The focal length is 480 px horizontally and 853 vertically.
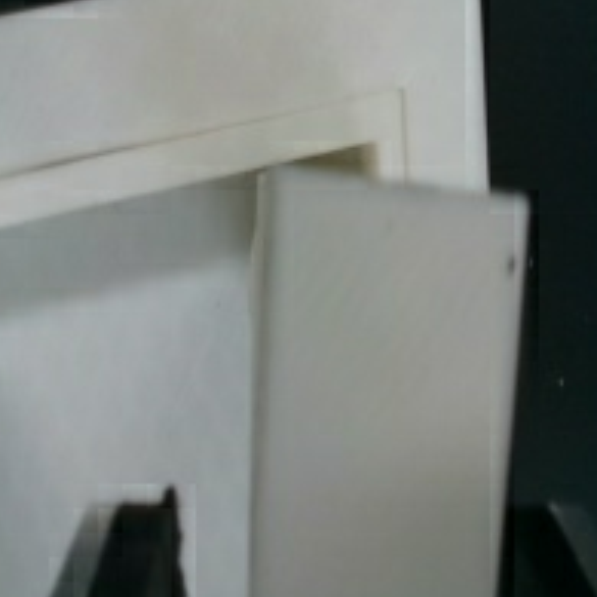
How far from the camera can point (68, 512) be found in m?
0.15

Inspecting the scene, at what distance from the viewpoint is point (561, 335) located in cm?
16.1

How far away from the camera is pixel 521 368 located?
0.16 meters

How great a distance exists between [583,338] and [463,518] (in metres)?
0.10

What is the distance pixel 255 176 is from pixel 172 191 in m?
0.03

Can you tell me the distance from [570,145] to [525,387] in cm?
4.6

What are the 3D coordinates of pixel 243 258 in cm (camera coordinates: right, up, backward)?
(-1.7, 0.7, -14.9)

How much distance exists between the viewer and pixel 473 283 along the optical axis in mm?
85

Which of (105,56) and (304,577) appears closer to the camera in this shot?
(304,577)

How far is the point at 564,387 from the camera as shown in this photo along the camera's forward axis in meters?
0.16

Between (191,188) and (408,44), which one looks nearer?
(408,44)

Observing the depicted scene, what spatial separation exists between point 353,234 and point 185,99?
56 mm

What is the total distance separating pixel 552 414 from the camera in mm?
163

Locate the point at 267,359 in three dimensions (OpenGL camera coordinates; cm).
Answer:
(-0.5, -0.6, -8.4)

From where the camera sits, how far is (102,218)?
5.68 inches

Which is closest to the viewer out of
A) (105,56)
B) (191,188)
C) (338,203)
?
(338,203)

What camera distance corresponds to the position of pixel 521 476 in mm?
164

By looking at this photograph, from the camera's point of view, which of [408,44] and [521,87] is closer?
[408,44]

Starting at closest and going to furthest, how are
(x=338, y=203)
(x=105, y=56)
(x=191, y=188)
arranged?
(x=338, y=203) → (x=105, y=56) → (x=191, y=188)

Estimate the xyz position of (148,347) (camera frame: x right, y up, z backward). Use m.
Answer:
(-0.046, -0.008, -0.149)

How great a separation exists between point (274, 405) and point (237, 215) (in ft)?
0.23

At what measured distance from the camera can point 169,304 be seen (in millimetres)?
148

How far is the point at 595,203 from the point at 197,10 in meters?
0.13
